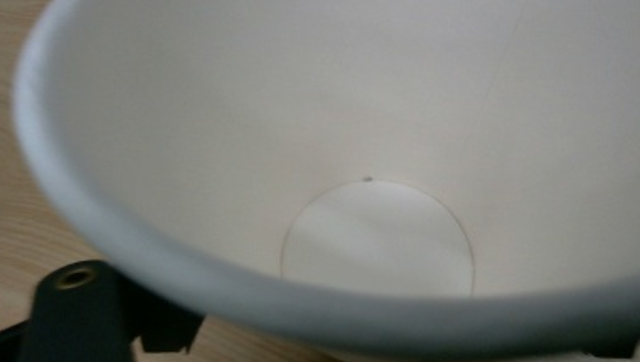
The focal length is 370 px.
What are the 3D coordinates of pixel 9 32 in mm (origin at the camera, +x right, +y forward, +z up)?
(-206, 247, 99)

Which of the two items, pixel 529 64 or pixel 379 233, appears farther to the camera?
pixel 379 233

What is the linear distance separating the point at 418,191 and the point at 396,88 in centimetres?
3.5

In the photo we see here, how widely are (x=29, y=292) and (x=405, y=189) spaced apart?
0.136 meters

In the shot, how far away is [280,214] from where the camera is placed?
0.361 ft

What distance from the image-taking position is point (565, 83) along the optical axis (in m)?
0.084

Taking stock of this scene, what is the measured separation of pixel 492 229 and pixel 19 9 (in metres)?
0.340

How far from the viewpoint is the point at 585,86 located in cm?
8.1

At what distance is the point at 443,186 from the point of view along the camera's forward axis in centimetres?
11.1

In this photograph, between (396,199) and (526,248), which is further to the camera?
(396,199)

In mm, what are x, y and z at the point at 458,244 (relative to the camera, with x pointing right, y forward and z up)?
(40, 105, -19)

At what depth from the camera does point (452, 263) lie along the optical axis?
0.102m

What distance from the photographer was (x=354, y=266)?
4.13 inches

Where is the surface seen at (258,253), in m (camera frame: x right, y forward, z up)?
(-0.017, 0.100, -0.020)

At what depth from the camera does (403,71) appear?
0.330ft

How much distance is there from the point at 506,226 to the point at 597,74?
0.041 meters

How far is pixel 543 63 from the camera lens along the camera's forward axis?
8.7cm

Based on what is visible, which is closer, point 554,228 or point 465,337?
point 465,337

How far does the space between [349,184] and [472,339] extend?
8.9 centimetres

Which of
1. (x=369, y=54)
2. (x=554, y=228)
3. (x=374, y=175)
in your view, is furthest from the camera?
(x=374, y=175)

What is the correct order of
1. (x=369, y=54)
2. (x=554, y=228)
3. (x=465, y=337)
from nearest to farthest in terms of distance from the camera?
1. (x=465, y=337)
2. (x=554, y=228)
3. (x=369, y=54)

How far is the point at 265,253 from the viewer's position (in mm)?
103

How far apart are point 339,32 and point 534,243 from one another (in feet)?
0.236
